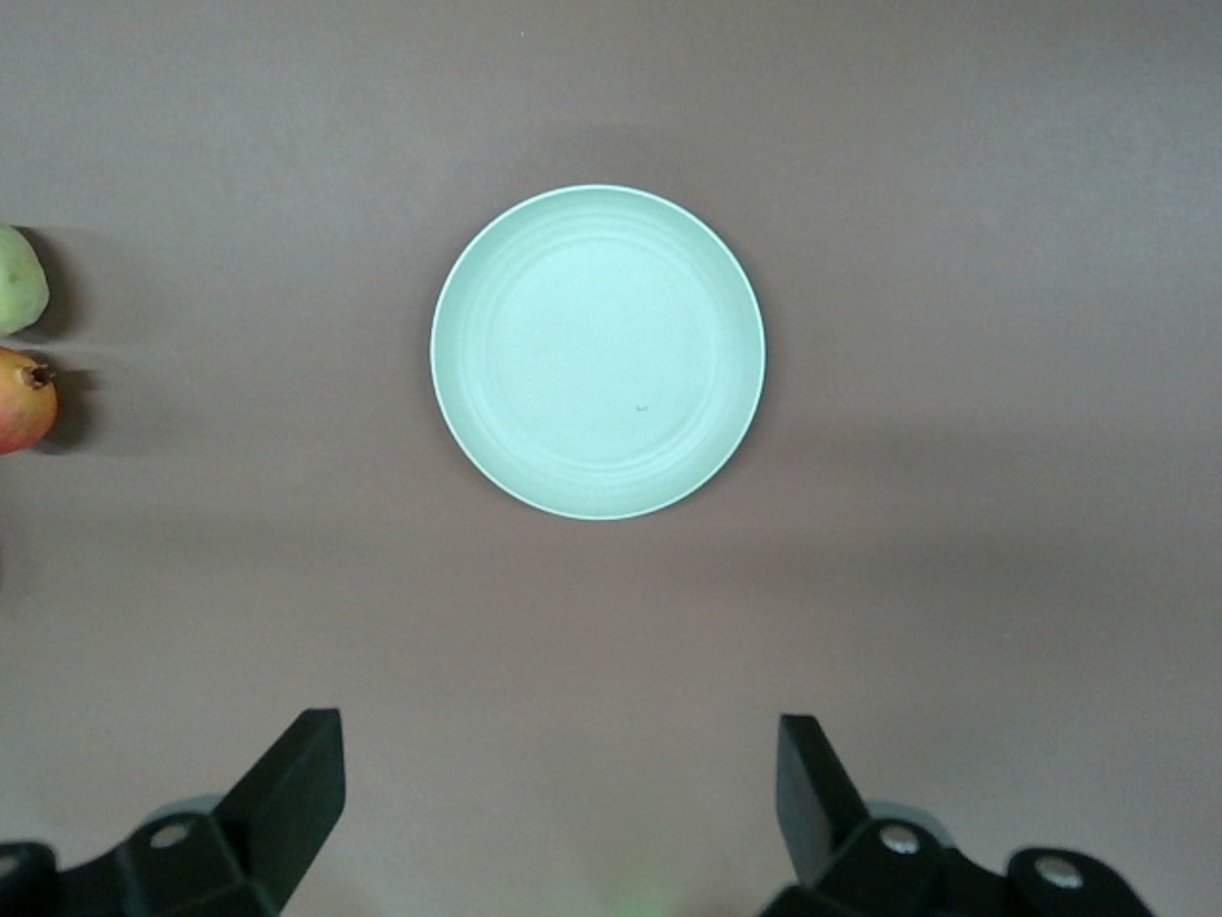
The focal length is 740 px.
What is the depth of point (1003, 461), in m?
0.529
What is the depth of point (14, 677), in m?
0.605
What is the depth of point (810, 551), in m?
0.551
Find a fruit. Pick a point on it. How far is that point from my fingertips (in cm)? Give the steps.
Where the fingertips would meet: pixel (567, 730), depth ~ 16.4 cm
Fruit: pixel (27, 392), depth ~ 50.7 cm
Forward = object depth - fingertip depth = 50.7 - 16.4 = 34.3 cm
Right of the fingertips ~ -39.7 cm
Down from the fingertips ~ -10.7 cm
Total distance = sqrt(forward**2 + right**2 + down**2) = sqrt(34.3**2 + (-39.7)**2 + (-10.7)**2) = 53.5 cm
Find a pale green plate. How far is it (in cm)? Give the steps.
Pixel: (600, 329)
Edge pixels: (432, 352), (764, 352)
Size in the image = 764 - 432 = 332 px
Real size ~ 22.6 cm
Distance = focal length * real size / size in the image = 740 * 22.6 / 332 = 50.4 cm
